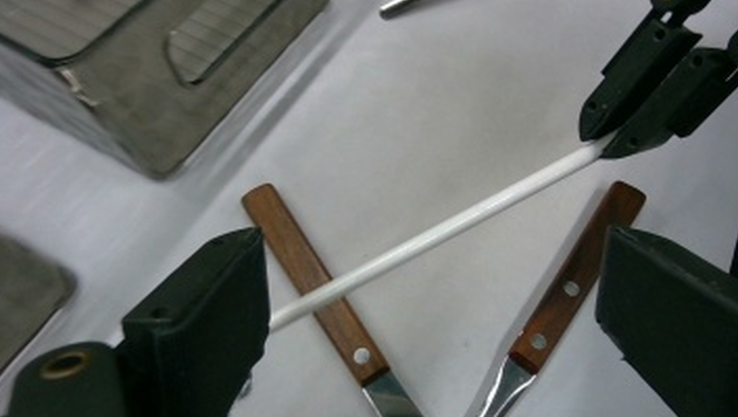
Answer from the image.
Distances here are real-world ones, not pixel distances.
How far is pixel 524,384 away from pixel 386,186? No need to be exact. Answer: 4 inches.
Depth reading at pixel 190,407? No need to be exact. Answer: 3 inches.
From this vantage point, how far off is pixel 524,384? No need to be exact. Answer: 7 inches.
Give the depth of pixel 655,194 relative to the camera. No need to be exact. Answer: 8 inches.
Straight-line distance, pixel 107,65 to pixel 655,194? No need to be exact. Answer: 9 inches.
